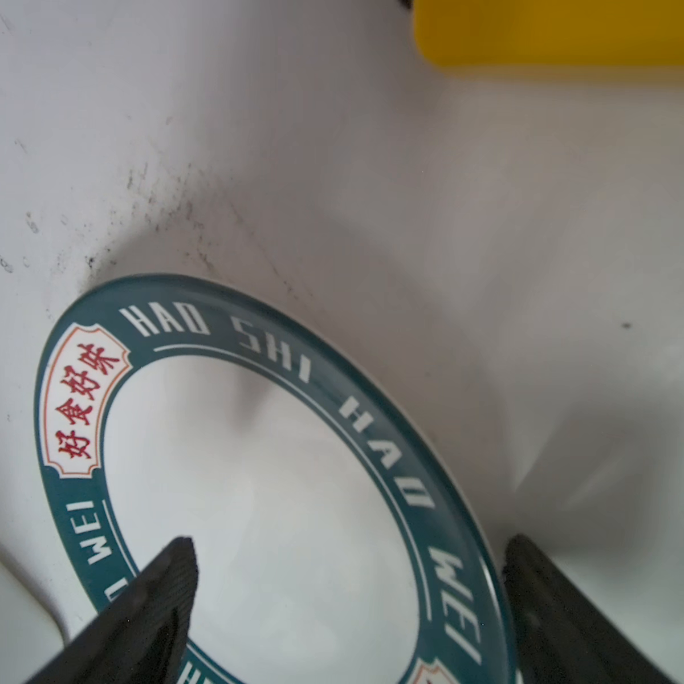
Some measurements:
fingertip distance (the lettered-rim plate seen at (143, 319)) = 8 centimetres
